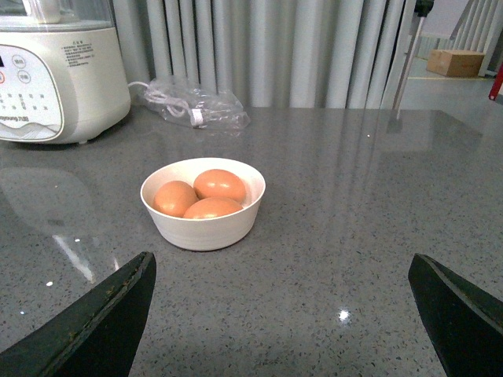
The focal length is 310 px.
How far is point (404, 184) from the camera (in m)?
0.41
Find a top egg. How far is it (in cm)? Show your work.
Position in the image: (215, 182)
Opposite edges: (194, 181), (244, 187)
Size in pixels = sqrt((244 - 194)^2 + (187 - 181)^2) = 50 px
Actual size: about 5.4 cm
Depth = focal length * actual size / size in pixels = 310 * 5.4 / 50 = 33.5 cm
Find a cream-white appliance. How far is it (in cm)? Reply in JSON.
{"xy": [65, 92], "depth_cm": 43.9}
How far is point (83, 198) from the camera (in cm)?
37.2
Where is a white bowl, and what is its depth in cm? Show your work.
Position in the image: (205, 235)
Opposite edges: (145, 204), (259, 204)
Size in pixels = 259 - 145 = 114 px
Actual size: about 10.7 cm
Depth = focal length * actual size / size in pixels = 310 * 10.7 / 114 = 29.1 cm
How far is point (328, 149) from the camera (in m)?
0.51
